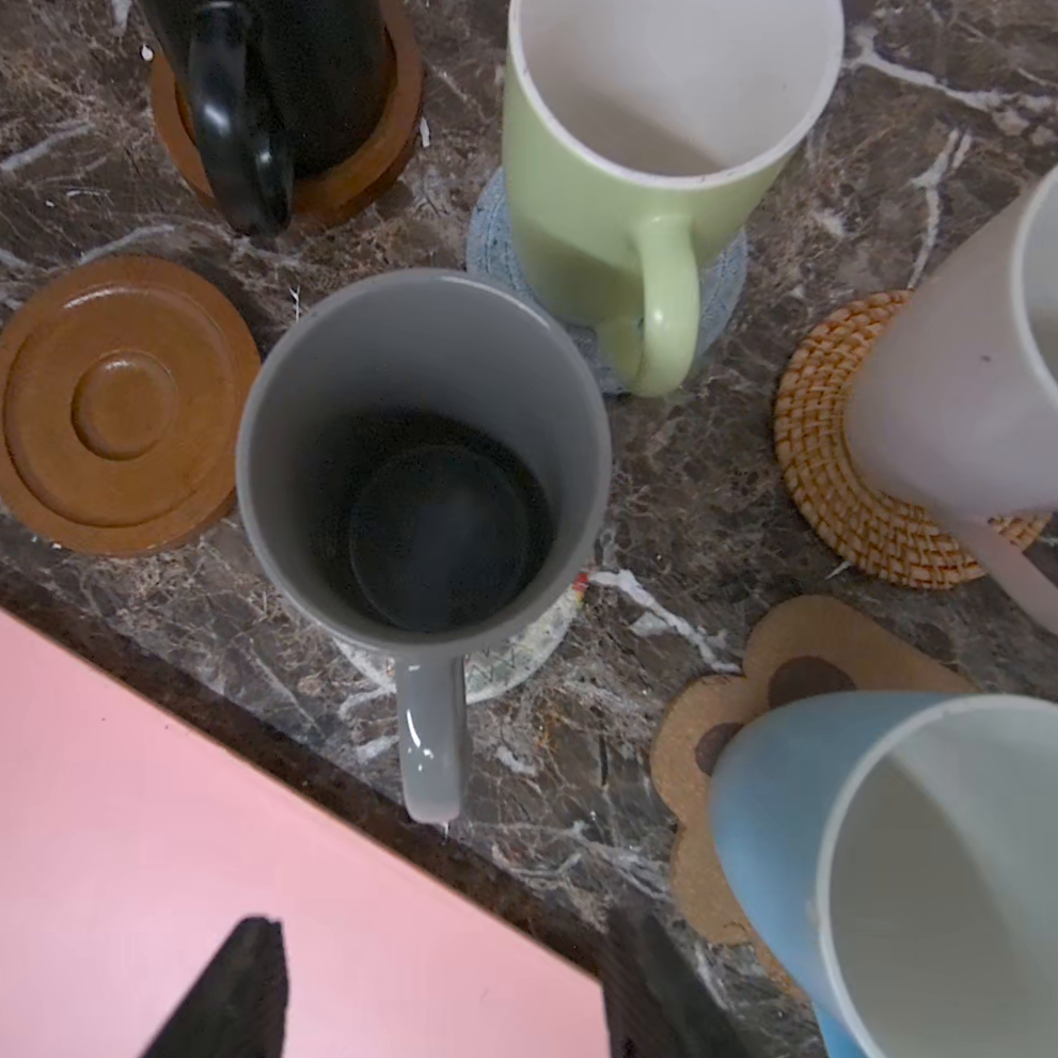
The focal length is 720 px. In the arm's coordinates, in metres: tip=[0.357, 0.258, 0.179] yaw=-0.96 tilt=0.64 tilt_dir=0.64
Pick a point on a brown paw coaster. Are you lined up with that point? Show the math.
Brown paw coaster: pixel (807, 672)
Where the gripper would land if lowered vertically: (457, 781)
Error right in the picture ≈ 0.125 m
Error up in the picture ≈ 0.038 m
Picture right, in the arm's axes = (cos(yaw), sin(yaw)) = (cos(-0.96), sin(-0.96)) = (0.574, -0.819)
Picture up, in the arm's axes = (-sin(yaw), cos(yaw)) = (0.819, 0.574)
Move = error right × picture right + error up × picture up = 0.125 × (0.574, -0.819) + 0.038 × (0.819, 0.574) = (0.103, -0.081) m
New position = tip + move = (0.357, 0.258) + (0.103, -0.081) = (0.460, 0.177) m
Distance to move = √(0.103² + (-0.081)²) = 0.131 m
Lined up (within 0.02 m)? 0.131 ≥ 0.02, so no
